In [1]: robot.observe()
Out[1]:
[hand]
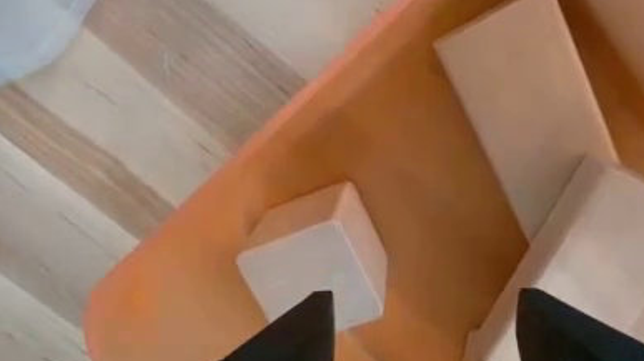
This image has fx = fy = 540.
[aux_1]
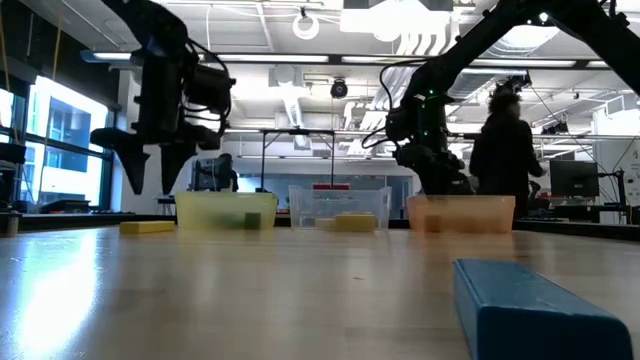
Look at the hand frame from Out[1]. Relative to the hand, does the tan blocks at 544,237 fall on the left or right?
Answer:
Right
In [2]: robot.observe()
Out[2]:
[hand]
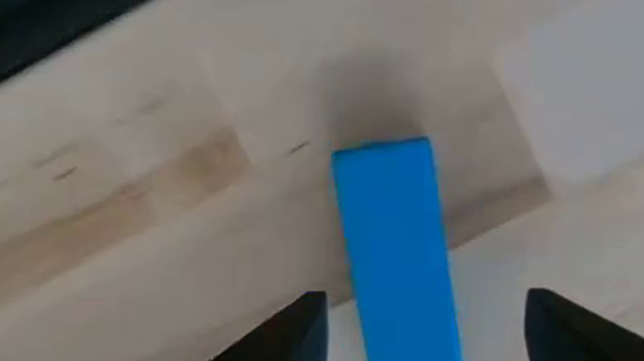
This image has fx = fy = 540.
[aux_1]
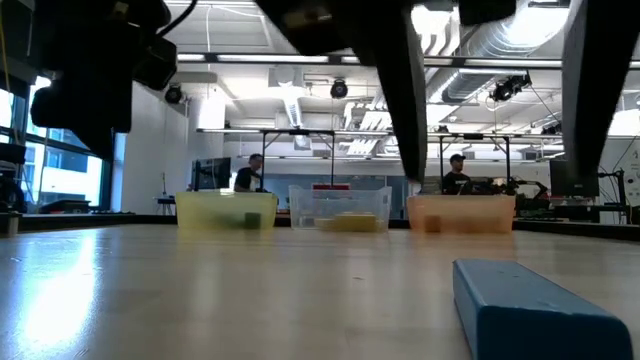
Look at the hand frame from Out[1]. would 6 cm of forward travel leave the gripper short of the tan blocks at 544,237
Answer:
Nope
